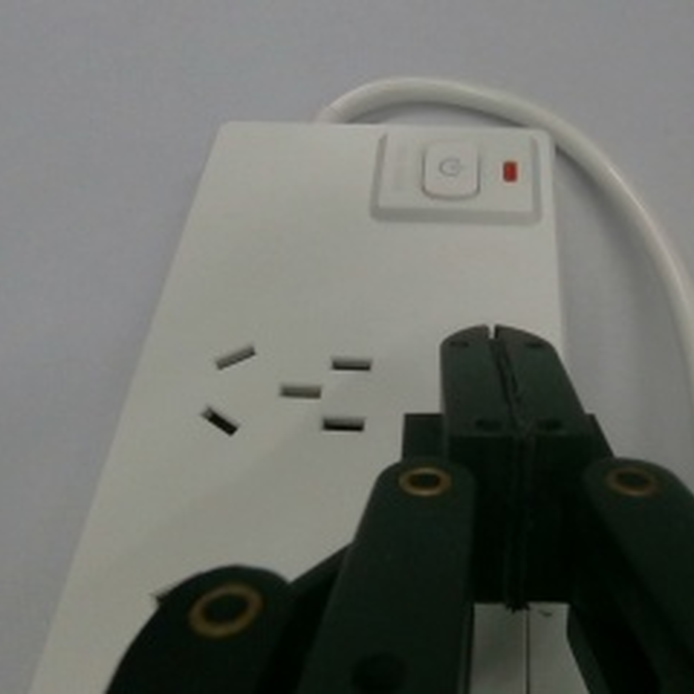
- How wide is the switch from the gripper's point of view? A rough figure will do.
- 12mm.
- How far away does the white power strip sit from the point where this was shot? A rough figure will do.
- 133mm.
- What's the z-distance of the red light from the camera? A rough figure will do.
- 148mm.
